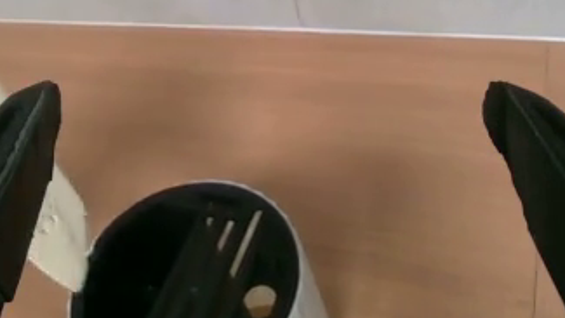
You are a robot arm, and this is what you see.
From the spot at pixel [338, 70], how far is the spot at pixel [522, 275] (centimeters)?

34.9 centimeters

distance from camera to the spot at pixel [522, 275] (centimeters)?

51.7 centimeters

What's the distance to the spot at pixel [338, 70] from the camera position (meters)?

0.754 meters

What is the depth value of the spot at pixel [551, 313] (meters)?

0.488 meters

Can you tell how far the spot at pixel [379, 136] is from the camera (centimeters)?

66.1 centimeters

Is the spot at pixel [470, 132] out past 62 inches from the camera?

no

